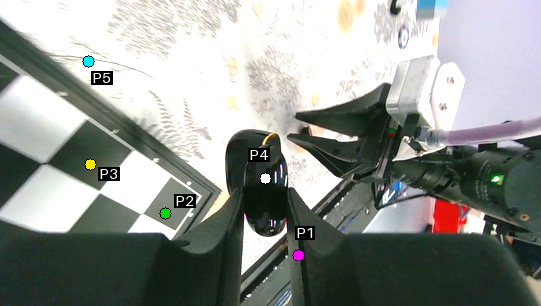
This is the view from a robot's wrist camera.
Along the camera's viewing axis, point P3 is 0.18 m out.
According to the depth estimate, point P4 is 0.13 m from the camera.
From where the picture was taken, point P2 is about 0.22 m away.
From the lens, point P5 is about 0.18 m away.
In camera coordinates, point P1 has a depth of 0.09 m.
